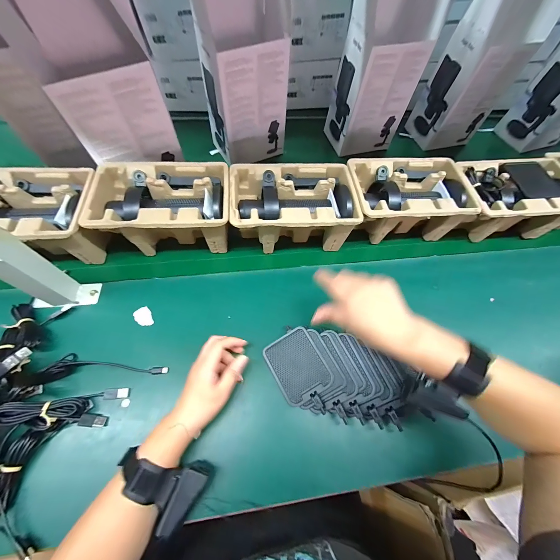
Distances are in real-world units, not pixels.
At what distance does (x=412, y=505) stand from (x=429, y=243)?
46.7cm

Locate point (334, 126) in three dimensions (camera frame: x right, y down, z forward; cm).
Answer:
(14.4, -40.6, 65.5)

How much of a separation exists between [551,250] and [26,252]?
3.143 ft

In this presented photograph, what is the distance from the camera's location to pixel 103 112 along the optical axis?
39.2 cm

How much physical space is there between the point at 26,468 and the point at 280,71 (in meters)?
0.74

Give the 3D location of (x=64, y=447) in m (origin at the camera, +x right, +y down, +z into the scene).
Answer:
(-0.289, 0.226, 0.333)

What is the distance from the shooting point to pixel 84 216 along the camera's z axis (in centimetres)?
38.8

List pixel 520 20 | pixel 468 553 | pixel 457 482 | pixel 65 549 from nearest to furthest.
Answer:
pixel 65 549 → pixel 457 482 → pixel 468 553 → pixel 520 20

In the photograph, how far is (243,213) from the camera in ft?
1.47

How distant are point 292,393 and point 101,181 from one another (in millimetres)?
483

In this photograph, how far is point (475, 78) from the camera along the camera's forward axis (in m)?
0.56

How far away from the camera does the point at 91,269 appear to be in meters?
0.47

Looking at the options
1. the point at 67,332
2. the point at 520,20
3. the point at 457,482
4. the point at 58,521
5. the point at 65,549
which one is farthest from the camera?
the point at 520,20

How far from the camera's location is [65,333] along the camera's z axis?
405 millimetres

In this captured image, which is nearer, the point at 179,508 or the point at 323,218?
the point at 179,508

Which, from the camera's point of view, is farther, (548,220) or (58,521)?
(548,220)

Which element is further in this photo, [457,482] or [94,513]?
[457,482]

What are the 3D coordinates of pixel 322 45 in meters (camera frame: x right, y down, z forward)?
(0.105, -0.585, 0.618)

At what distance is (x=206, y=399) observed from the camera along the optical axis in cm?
31.7

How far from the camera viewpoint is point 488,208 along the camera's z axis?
0.46m

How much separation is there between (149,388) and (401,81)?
2.539 ft

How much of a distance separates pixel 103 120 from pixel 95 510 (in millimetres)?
533

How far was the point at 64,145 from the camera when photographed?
1.586 ft
